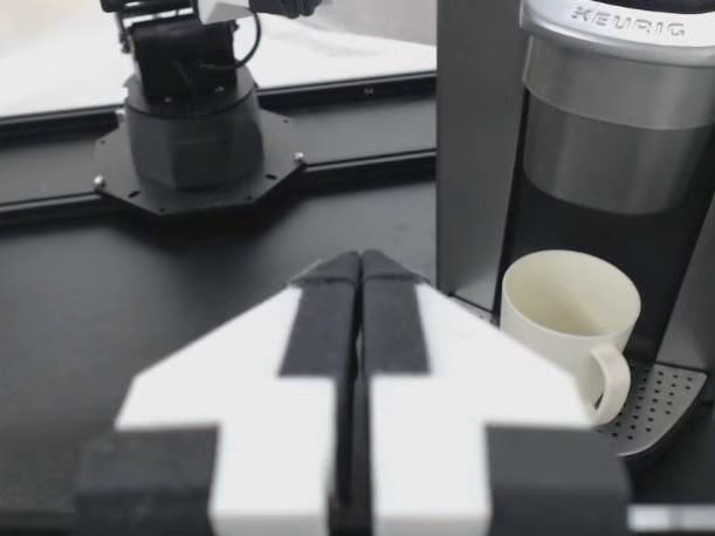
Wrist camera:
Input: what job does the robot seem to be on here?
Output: It looks like a coffee-making task, either placing the mug in the machine or taking it out.
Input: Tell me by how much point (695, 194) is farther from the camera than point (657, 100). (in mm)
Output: about 105mm
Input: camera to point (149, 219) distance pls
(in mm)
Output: about 699mm
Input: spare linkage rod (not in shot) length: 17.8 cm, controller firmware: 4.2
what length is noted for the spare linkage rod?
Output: The spare linkage rod is noted as 17.8 cm long.
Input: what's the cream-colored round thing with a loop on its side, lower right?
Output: It's a mug, and it looks empty from here.
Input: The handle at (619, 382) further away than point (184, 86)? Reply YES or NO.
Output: NO
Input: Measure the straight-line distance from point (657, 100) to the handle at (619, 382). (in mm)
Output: about 163mm
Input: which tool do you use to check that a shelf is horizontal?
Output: a spirit level
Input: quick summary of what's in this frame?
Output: A black and white gripper points out over a black tabletop, with a cream mug sitting in a Keurig coffee maker on the right and a black robot arm base at the back left.
